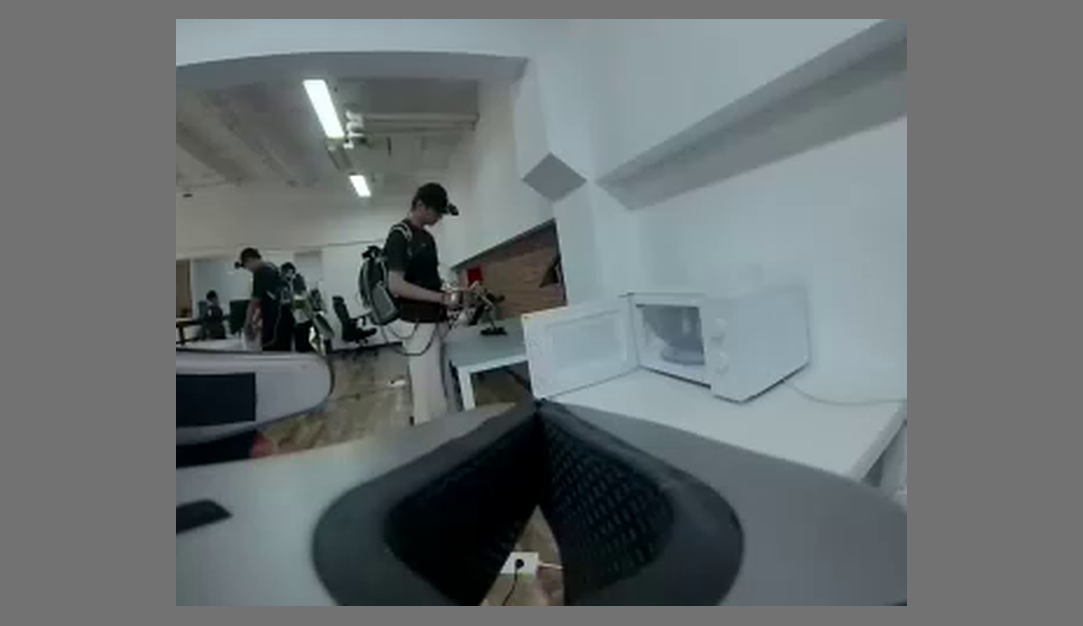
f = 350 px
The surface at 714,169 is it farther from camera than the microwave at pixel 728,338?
yes
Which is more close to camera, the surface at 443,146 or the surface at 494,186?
the surface at 494,186
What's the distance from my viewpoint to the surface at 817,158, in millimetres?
702 mm
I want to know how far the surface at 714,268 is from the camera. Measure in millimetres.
1128 mm
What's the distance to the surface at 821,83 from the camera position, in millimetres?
614 mm
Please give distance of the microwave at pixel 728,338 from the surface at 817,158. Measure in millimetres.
524 mm
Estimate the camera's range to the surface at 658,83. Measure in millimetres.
928 mm
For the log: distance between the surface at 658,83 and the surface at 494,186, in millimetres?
2139 mm
